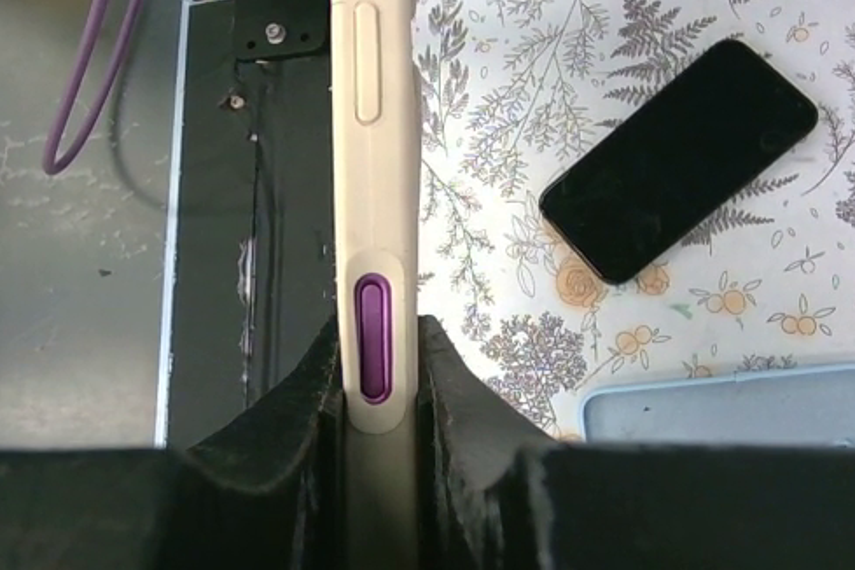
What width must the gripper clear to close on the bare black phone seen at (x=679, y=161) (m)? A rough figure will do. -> 0.07 m
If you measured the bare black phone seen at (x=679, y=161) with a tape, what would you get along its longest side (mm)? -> 148 mm
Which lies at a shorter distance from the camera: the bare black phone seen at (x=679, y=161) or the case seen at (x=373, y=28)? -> The case
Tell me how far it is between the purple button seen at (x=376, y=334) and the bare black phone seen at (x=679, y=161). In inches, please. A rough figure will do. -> 13 in
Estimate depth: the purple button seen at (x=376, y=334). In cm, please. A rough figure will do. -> 10 cm
